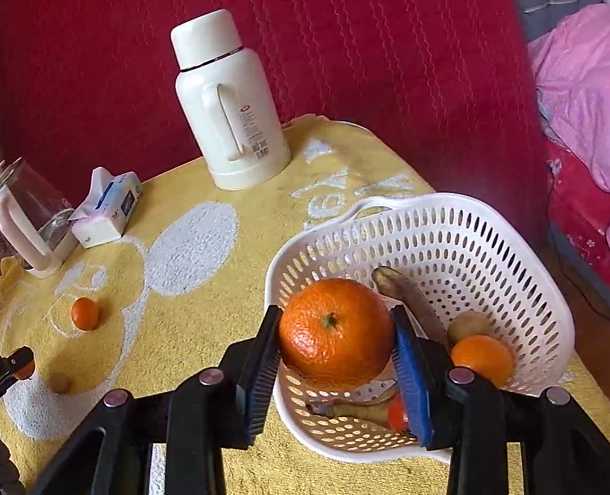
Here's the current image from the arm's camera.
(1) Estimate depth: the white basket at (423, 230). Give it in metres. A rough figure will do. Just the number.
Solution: 0.24
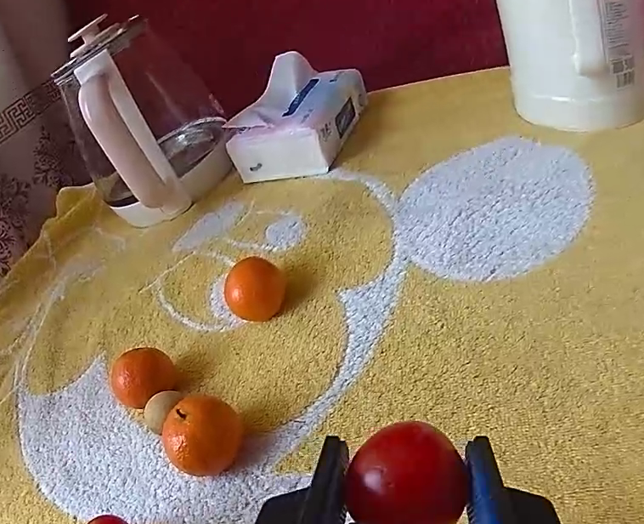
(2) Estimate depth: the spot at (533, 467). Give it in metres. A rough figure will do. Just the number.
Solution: 0.19
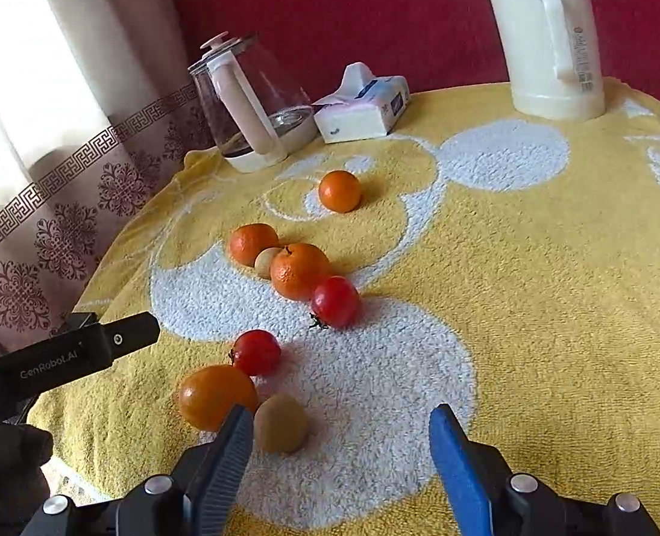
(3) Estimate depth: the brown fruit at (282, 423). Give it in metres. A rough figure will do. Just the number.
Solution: 0.16
